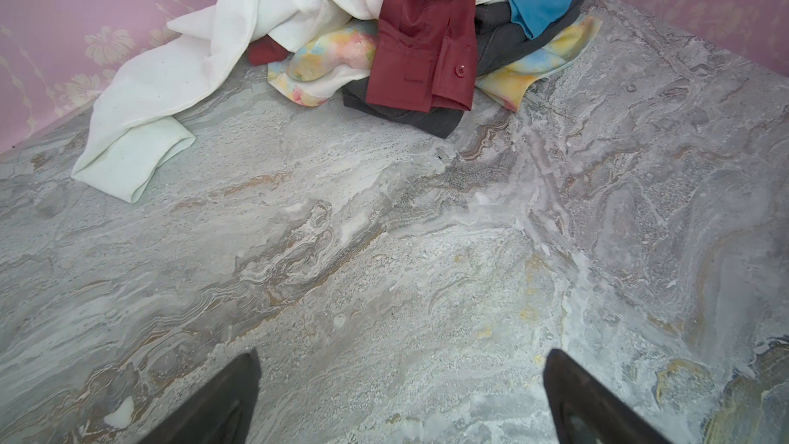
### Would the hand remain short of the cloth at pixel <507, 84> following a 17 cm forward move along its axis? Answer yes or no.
Yes.

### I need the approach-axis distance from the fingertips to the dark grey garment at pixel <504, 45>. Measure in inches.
11.4 in.

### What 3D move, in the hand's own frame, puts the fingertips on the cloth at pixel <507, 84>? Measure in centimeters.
Right 12.2 cm, up 4.7 cm and forward 28.1 cm.

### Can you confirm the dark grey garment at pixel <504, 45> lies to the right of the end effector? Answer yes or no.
Yes.

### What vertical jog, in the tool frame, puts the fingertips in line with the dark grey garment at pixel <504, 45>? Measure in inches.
Up 3.3 in.

